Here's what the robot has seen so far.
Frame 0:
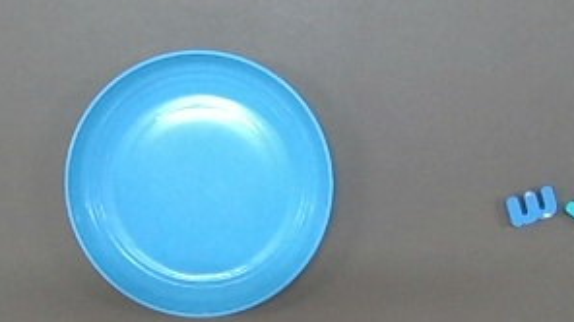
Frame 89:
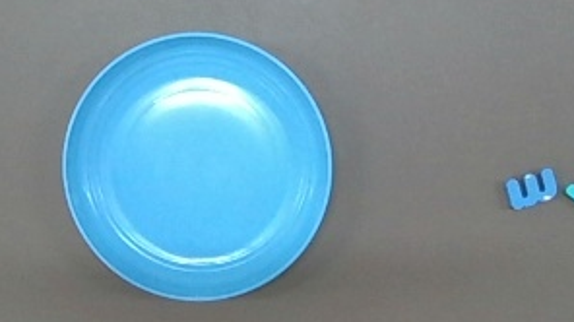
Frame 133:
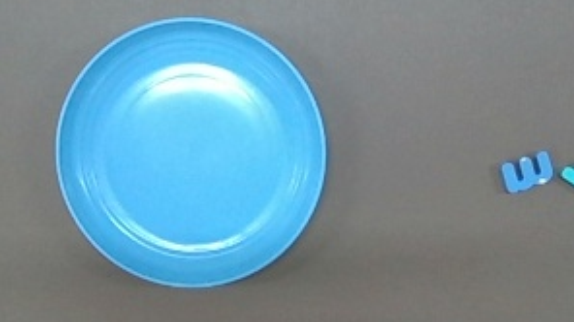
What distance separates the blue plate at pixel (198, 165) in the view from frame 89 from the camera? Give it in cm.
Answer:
56.6
